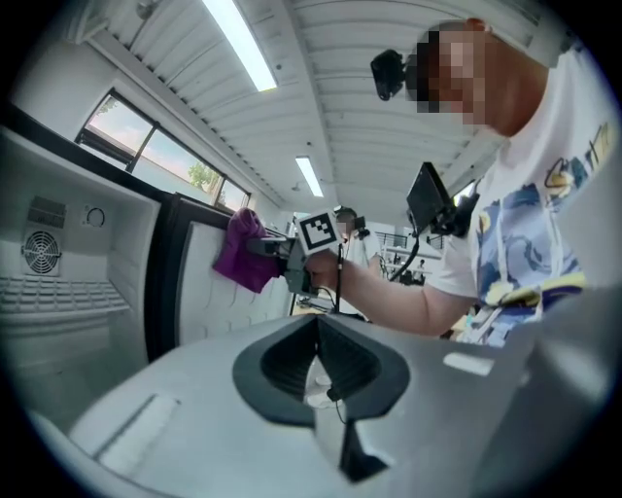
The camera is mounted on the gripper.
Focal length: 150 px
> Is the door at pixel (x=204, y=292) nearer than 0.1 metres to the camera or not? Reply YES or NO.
NO
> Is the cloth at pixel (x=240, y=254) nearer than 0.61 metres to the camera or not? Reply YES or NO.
YES
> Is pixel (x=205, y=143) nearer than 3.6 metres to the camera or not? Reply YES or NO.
YES
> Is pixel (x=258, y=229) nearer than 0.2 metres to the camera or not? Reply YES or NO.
NO
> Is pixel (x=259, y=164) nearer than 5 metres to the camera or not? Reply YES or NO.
YES
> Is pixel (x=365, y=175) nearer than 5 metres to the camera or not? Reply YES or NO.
YES
